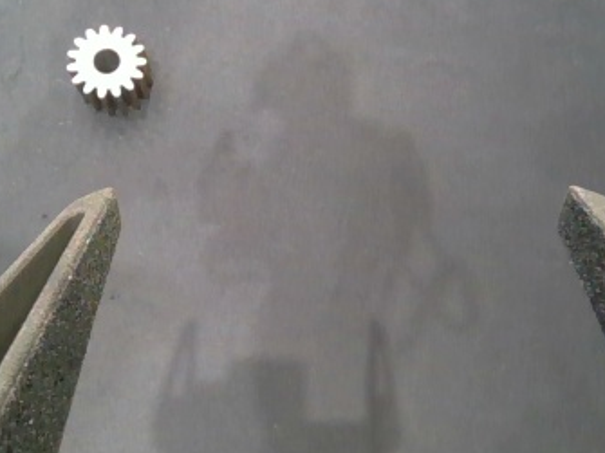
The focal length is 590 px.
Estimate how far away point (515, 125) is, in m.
0.36
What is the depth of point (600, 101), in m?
0.36
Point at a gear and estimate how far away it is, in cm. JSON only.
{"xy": [107, 67], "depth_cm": 32.7}
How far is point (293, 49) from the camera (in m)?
0.35
